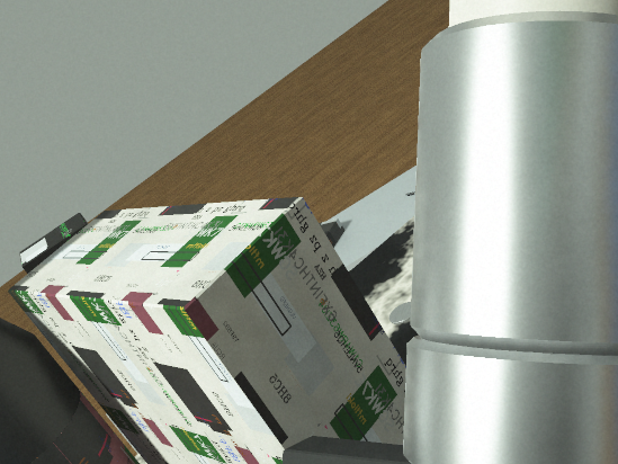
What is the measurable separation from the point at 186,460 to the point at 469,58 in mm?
287

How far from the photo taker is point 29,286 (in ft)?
1.405

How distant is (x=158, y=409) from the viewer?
408 millimetres

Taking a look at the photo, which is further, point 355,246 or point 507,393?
point 355,246

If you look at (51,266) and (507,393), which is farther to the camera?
(51,266)

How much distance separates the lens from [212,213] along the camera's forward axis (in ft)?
1.245

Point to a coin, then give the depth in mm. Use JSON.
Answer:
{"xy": [401, 313], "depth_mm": 660}

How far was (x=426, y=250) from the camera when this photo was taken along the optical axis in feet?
0.713

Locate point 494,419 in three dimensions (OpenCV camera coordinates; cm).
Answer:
(4.1, 4.1, 19.8)

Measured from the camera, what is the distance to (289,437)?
0.337 metres

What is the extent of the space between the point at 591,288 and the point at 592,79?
0.151ft

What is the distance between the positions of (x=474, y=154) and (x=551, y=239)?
0.026 metres

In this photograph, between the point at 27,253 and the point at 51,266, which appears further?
the point at 27,253

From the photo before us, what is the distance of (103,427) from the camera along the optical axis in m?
0.457

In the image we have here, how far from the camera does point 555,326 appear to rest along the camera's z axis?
195 millimetres

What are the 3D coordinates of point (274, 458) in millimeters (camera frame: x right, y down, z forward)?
(-14, 88, 350)

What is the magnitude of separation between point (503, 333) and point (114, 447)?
12.05 inches

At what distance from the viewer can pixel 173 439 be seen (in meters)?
0.424
